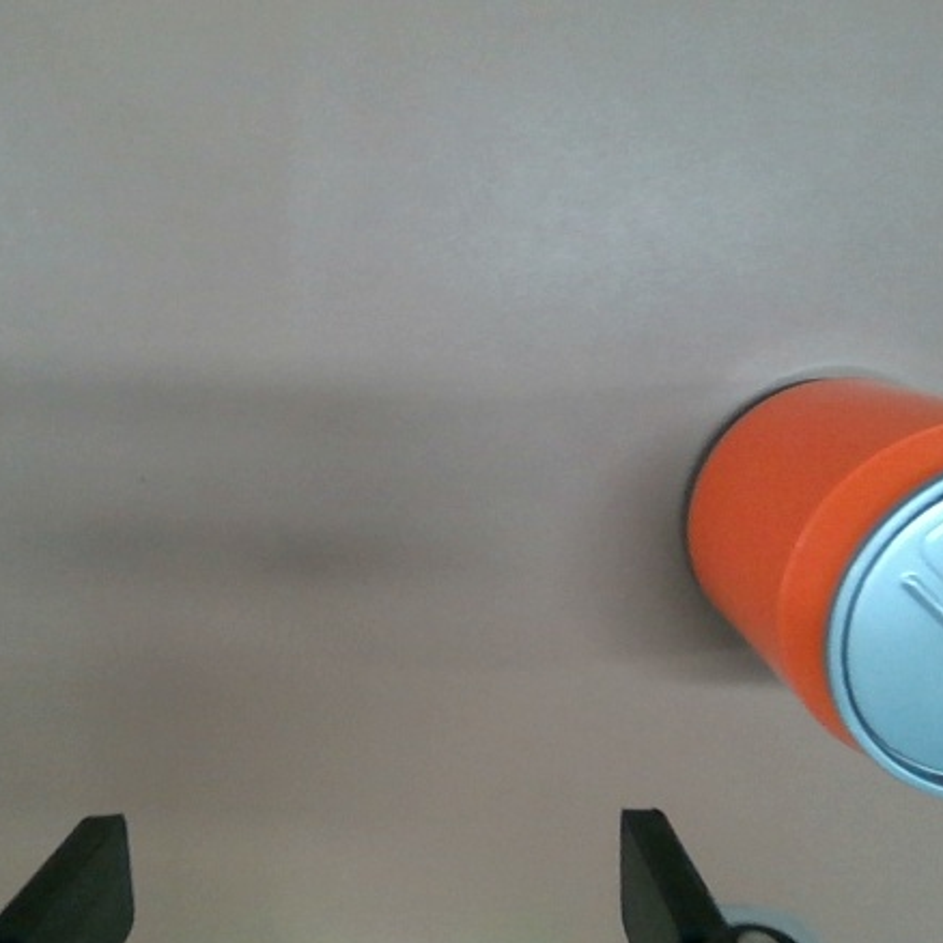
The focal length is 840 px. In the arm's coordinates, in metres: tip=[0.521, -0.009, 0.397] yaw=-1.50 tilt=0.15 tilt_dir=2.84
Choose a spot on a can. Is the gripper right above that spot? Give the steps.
Can: pixel (907, 547)
Going straight down, the gripper lands at: (441, 457)
Gap right in the image ≈ 0.203 m
Gap up in the image ≈ -0.003 m
Image right, in the arm's axes = (cos(yaw), sin(yaw)) = (cos(-1.50), sin(-1.50)) = (0.071, -0.997)
Image up, in the arm's axes = (-sin(yaw), cos(yaw)) = (0.997, 0.071)
Move = gap right * image right + gap up * image up = 0.203 * (0.071, -0.997) + (-0.003) * (0.997, 0.071) = (0.011, -0.203) m
Target = tip + move = (0.521, -0.009) + (0.011, -0.203) = (0.532, -0.212) m
Distance to move = sqrt(0.011^2 + (-0.203)^2) = 0.203 m
Lined up (within 0.02 m)? 0.203 >= 0.02, so no
